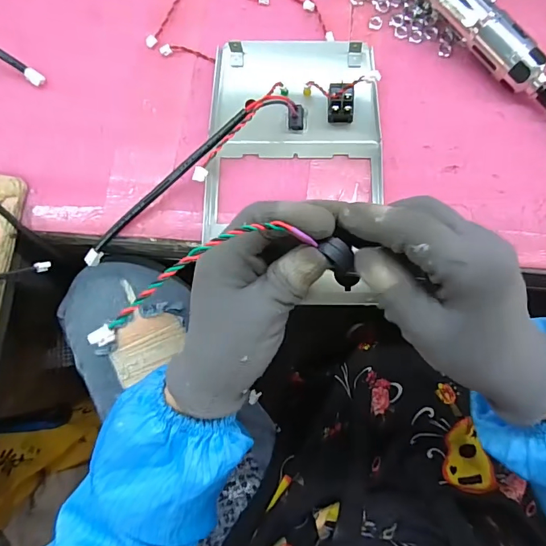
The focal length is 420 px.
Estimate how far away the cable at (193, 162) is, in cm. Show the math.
Edges: (84, 255), (303, 112)
True span ≈ 22.0 cm
Span in pixels = √((303 − 84)² + (255 − 112)²) = 262 px
Depth = focal length × true span ÷ span in pixels = 420 × 22.0 ÷ 262 = 35.3 cm
